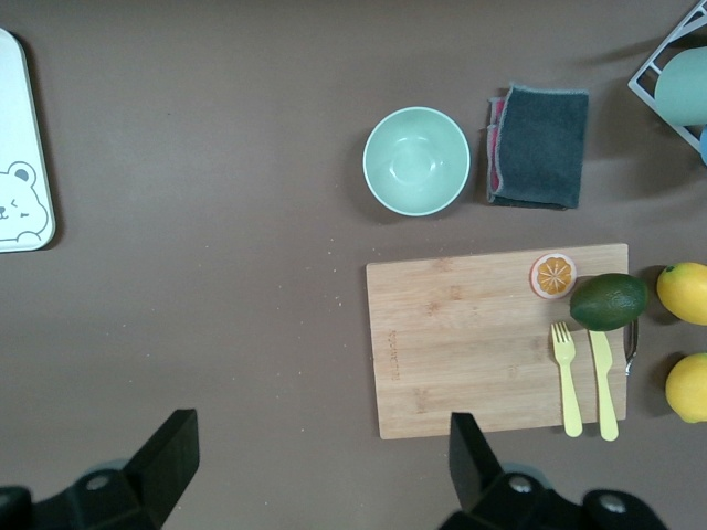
lateral delta fingertips to the cutting board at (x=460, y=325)
Report lengths in inches. A rough figure will do. Use signs: + is left. -6
